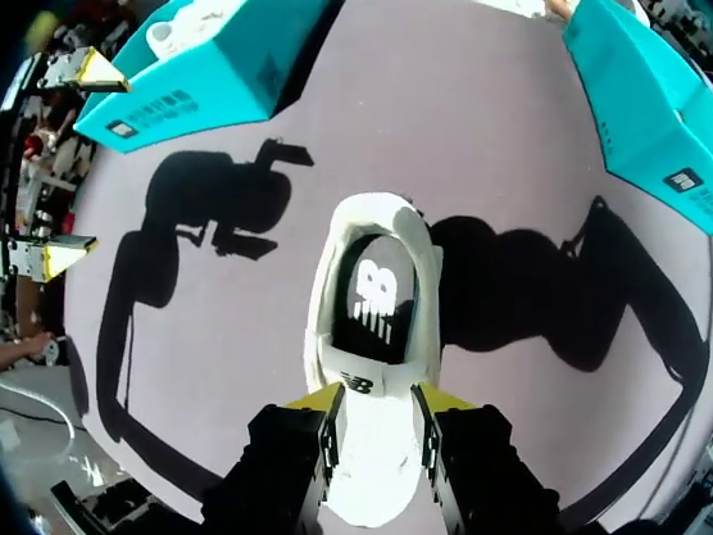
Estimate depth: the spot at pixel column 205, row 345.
26.3 centimetres.
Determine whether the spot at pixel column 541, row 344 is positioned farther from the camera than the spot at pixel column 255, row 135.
Nope.
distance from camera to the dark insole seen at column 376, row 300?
19.7 centimetres.
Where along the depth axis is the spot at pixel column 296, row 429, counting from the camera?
8.1 centimetres.
